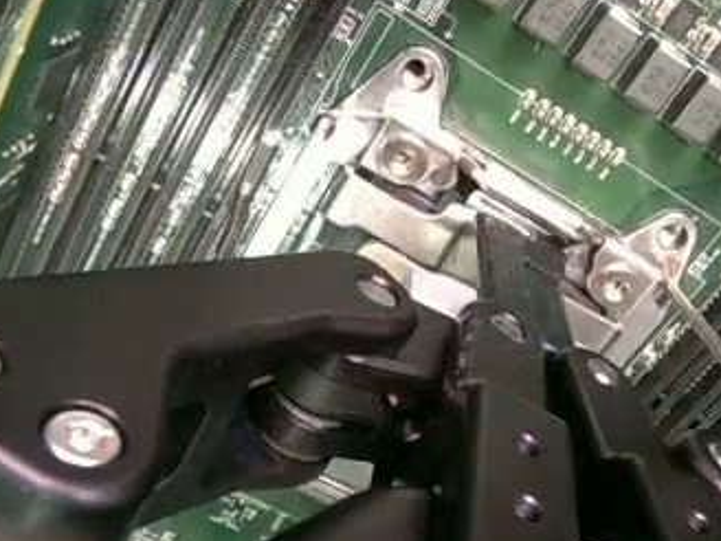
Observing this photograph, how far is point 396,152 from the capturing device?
0.151m

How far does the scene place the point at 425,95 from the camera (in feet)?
0.489

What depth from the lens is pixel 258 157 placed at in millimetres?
157

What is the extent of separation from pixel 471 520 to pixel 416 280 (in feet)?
0.265

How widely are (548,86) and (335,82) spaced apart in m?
0.036

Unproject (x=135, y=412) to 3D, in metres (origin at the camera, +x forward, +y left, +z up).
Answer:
(0.076, 0.019, -0.012)

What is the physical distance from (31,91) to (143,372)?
69mm

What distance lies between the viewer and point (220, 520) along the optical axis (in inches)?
7.85

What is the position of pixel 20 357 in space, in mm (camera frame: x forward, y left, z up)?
(75, 28, -7)

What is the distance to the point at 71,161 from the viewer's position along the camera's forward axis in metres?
0.158

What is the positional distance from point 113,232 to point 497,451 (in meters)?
0.100

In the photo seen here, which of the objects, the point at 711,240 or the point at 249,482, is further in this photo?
the point at 711,240

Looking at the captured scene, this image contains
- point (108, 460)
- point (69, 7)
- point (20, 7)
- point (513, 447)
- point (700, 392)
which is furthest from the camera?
point (700, 392)

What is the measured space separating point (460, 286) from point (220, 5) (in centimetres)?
6.1

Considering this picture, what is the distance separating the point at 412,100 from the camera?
0.149m

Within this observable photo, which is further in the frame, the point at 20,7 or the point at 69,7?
the point at 20,7

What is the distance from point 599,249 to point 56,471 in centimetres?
11.4

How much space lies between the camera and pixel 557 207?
6.02 inches

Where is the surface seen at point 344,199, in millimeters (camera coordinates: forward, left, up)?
(155, 3, 12)

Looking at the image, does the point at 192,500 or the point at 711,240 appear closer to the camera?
the point at 192,500

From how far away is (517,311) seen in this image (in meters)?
0.133

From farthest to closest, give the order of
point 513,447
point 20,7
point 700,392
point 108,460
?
1. point 700,392
2. point 20,7
3. point 513,447
4. point 108,460

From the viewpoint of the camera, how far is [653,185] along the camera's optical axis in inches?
6.08
